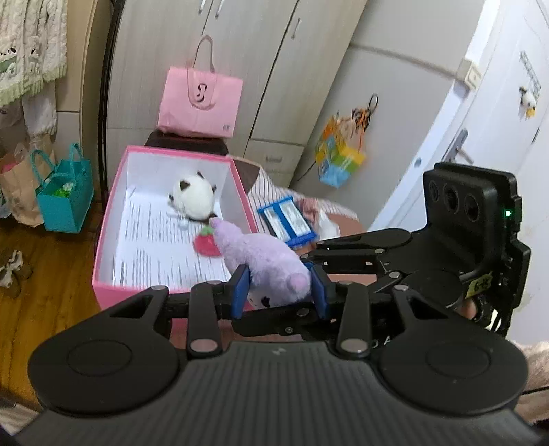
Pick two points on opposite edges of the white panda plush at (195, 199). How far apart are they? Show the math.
Actual size: about 8.1 cm
Opposite edges: (179, 215), (211, 184)
Size in pixels = sqrt((211 - 179)^2 + (215 - 184)^2) = 45 px
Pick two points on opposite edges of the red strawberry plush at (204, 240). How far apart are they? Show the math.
Actual size: about 4.4 cm
Opposite edges: (201, 230), (209, 256)
Size in pixels = sqrt((209 - 201)^2 + (256 - 230)^2) = 27 px
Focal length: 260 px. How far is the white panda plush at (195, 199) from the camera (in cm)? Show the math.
Depth = focal length * actual size / size in pixels = 260 * 8.1 / 45 = 46.8 cm
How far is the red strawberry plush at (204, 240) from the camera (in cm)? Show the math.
Depth = focal length * actual size / size in pixels = 260 * 4.4 / 27 = 42.4 cm
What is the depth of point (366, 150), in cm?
100.4
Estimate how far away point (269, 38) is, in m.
0.929
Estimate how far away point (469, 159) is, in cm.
78.1
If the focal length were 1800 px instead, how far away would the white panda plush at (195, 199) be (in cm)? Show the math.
Depth = focal length * actual size / size in pixels = 1800 * 8.1 / 45 = 324.0 cm
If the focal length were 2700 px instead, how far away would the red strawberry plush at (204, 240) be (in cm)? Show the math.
Depth = focal length * actual size / size in pixels = 2700 * 4.4 / 27 = 440.0 cm
